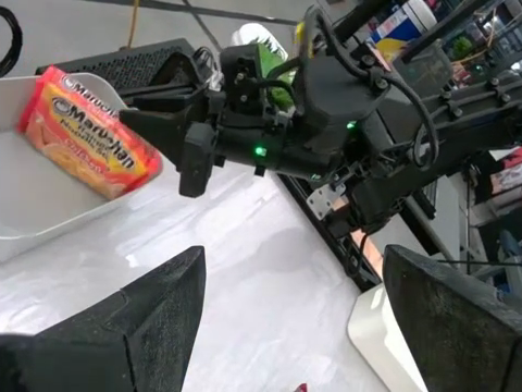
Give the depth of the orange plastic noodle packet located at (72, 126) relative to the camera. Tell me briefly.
It's 35.4 cm away.
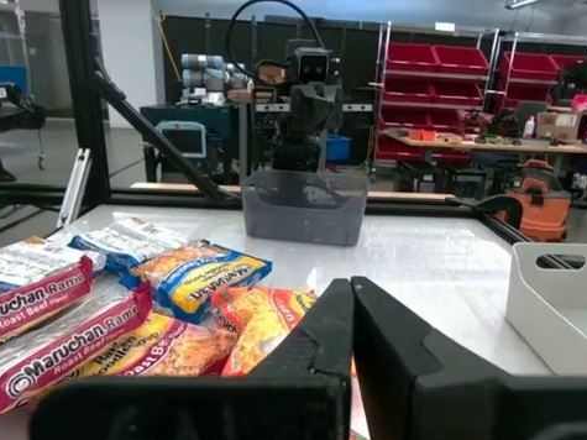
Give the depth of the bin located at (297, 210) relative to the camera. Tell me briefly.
It's 59.8 cm away.
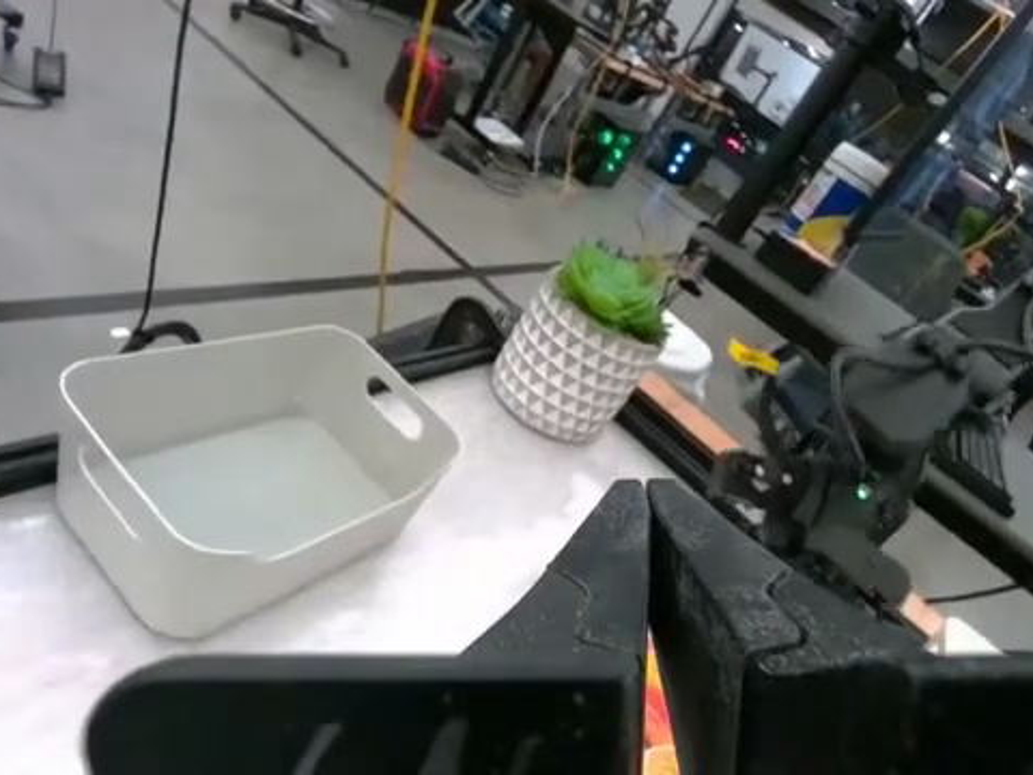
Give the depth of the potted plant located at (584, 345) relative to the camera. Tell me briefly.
It's 62.0 cm away.
